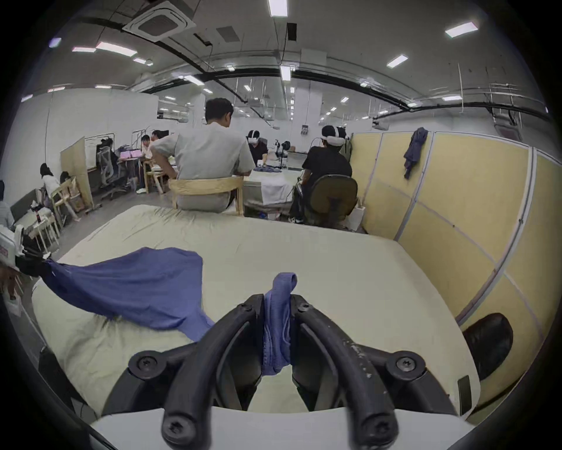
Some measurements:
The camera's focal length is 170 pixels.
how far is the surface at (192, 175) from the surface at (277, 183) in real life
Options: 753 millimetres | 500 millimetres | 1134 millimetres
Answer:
1134 millimetres
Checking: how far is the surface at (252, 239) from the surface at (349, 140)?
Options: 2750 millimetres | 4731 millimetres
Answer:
2750 millimetres
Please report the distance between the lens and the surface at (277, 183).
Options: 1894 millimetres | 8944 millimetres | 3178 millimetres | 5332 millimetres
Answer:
1894 millimetres
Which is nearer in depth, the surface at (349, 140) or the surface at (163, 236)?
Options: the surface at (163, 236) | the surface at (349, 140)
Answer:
the surface at (163, 236)
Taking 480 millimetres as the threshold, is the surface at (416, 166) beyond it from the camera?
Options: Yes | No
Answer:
Yes
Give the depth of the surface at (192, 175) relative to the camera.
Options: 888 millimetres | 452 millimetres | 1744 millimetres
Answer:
888 millimetres
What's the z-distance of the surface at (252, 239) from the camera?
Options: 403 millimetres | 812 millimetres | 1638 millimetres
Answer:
812 millimetres
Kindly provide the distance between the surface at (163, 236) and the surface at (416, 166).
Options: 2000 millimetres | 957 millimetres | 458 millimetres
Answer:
2000 millimetres
